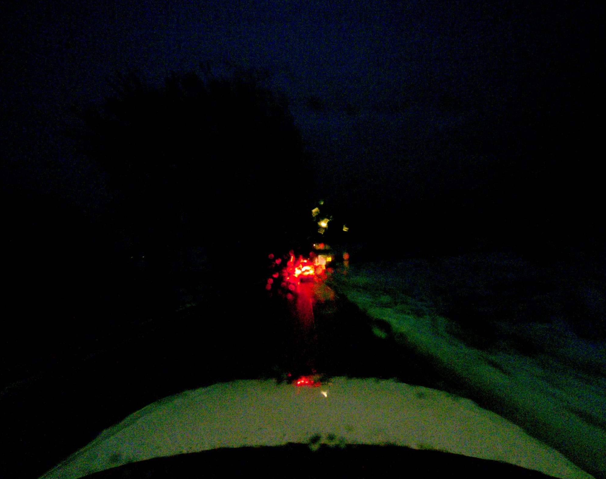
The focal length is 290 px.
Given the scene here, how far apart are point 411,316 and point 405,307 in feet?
6.79

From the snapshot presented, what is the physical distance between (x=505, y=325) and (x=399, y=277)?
23456 mm

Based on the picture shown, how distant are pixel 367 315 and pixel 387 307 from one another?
3.79 ft

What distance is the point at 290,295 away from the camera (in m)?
14.5

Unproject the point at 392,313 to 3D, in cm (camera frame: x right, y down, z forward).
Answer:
(252, 204, 810)

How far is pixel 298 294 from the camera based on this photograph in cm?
1447

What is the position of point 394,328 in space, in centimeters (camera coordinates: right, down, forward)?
(200, 190, 621)

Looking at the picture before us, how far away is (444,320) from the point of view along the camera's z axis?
701 cm

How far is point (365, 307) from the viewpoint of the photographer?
9.61 m

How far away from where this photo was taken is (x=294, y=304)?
11.0 metres

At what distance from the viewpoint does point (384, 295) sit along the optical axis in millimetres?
14309

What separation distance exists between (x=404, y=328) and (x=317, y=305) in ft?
15.2

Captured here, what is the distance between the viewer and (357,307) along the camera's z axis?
9.41 m

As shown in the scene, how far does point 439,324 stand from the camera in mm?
6663

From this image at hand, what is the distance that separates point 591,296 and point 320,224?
4160 centimetres

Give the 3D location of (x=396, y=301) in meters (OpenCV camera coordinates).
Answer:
(3.69, 2.38, 11.33)

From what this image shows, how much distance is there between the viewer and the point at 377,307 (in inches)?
354
